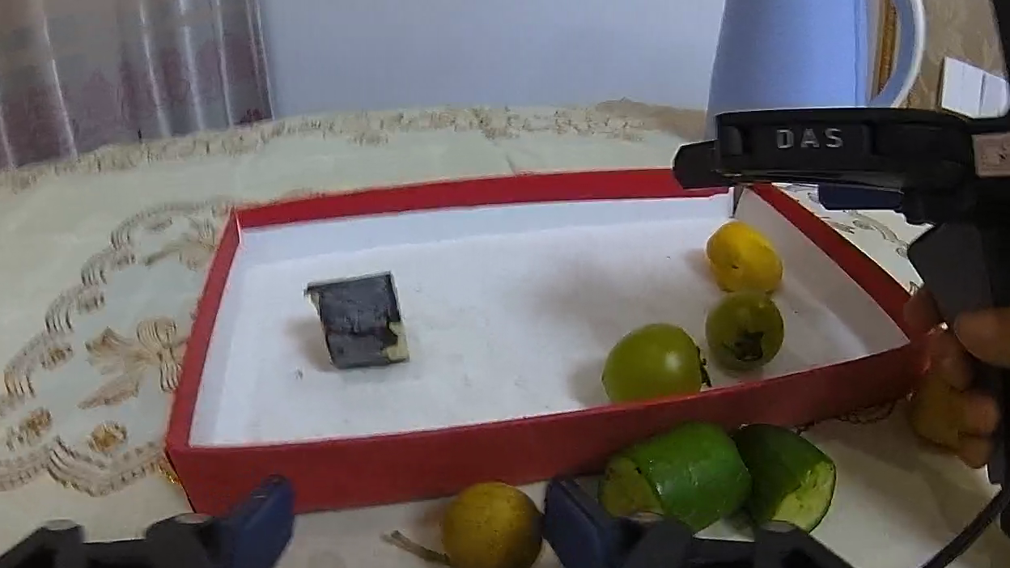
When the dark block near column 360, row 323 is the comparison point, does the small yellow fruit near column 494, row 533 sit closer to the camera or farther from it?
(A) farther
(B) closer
B
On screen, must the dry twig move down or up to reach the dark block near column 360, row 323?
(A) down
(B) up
B
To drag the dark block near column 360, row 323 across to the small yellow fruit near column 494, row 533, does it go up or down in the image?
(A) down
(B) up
A
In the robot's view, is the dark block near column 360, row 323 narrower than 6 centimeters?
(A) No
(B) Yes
B
